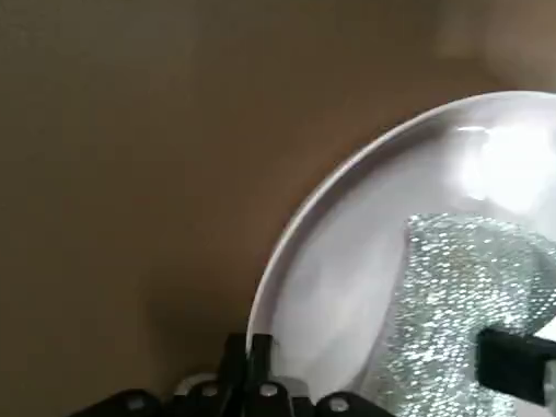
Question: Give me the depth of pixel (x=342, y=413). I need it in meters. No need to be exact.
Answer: 0.10 m.

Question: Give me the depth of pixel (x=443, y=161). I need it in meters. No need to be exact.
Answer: 0.16 m.

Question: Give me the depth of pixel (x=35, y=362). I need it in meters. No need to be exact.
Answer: 0.15 m.

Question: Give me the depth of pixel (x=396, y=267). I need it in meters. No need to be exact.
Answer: 0.17 m.

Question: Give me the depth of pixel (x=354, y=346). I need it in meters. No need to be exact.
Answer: 0.17 m.

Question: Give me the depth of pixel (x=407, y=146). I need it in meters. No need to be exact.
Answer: 0.16 m.

